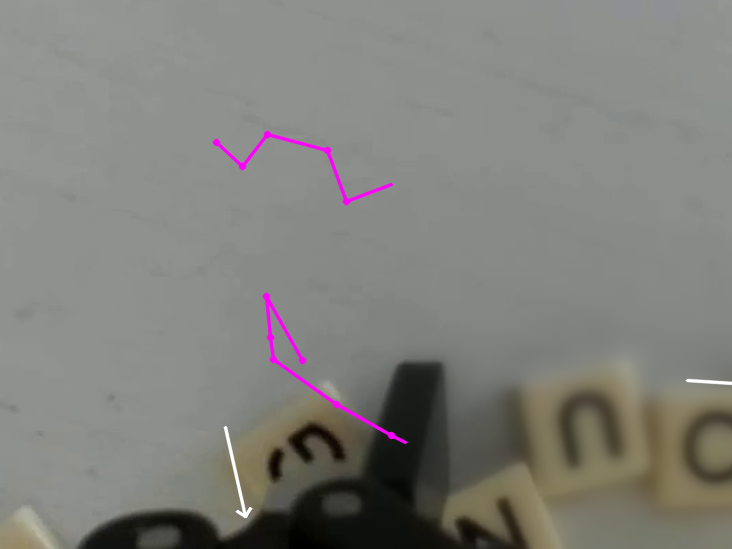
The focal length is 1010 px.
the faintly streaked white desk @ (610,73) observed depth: 16 centimetres
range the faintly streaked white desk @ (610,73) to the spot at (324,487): 8 centimetres
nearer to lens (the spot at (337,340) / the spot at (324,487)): the spot at (324,487)
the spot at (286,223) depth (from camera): 16 centimetres
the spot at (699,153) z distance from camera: 16 centimetres
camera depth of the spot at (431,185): 16 centimetres
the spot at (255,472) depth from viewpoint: 16 centimetres
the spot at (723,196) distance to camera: 16 centimetres
